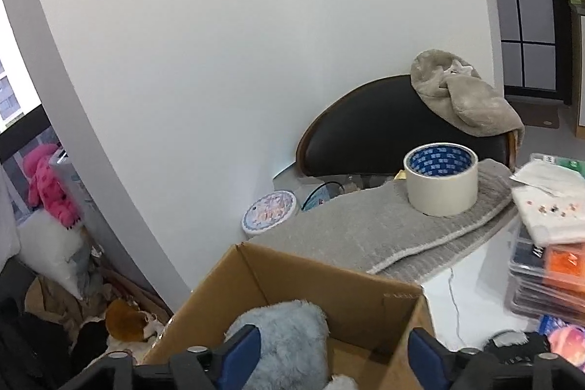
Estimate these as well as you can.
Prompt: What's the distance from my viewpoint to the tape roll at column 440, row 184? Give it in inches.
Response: 14.5

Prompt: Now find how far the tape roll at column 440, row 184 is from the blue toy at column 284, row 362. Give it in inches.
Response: 9.8

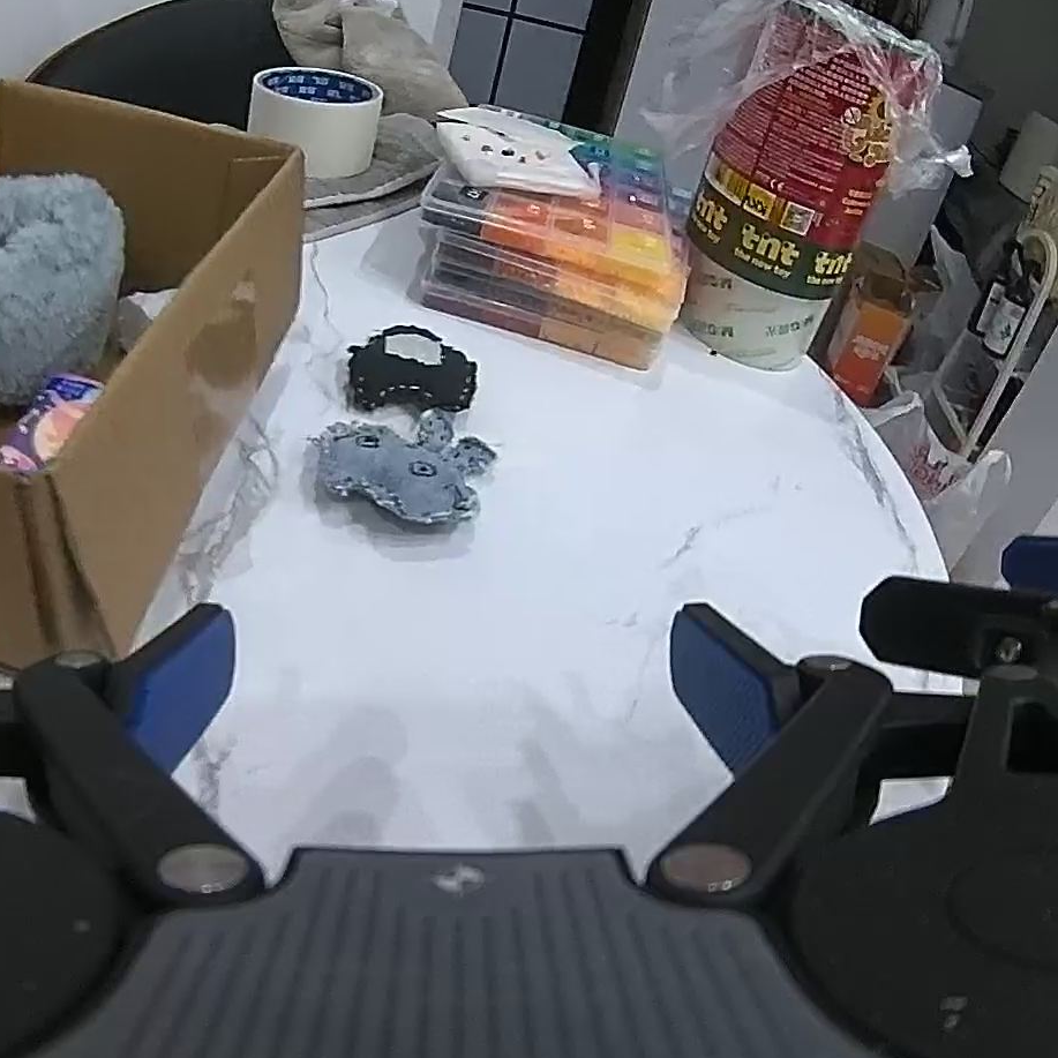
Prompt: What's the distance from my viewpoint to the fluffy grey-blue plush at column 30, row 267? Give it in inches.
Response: 10.7

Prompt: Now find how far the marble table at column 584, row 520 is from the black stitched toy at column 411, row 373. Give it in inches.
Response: 3.8

